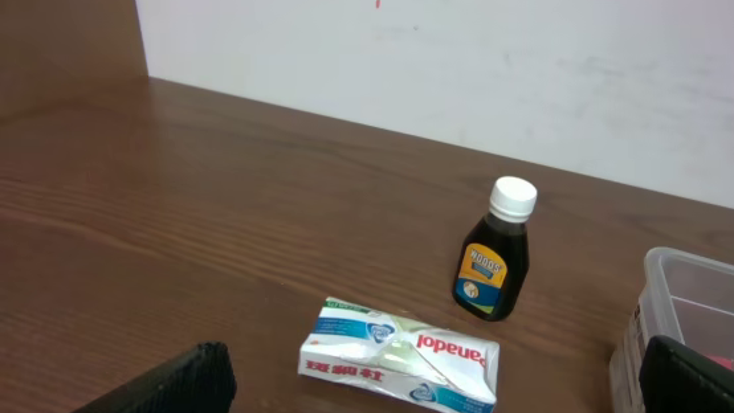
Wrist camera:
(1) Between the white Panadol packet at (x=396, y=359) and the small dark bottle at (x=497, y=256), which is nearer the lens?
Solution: the white Panadol packet
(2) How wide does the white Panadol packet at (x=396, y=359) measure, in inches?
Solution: roughly 1.9 in
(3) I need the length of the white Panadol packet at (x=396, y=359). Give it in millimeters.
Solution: roughly 117 mm
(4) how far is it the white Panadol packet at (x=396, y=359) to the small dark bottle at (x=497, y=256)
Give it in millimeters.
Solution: roughly 103 mm
